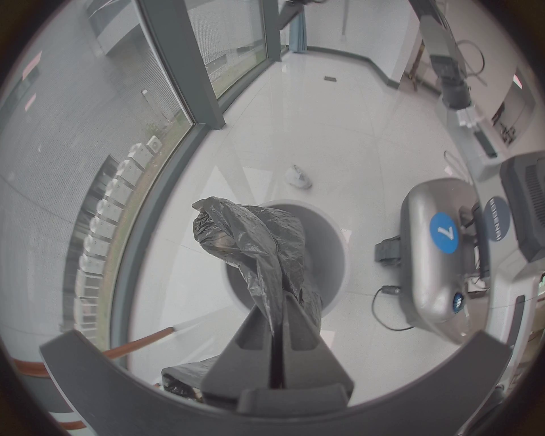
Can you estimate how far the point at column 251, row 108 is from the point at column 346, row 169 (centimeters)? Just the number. 68.5
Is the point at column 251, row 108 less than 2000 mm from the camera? Yep.
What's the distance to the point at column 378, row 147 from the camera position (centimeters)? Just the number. 60.8
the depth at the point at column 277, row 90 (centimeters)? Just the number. 86.6
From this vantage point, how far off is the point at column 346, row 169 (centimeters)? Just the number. 56.7
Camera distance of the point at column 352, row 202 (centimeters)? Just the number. 51.2
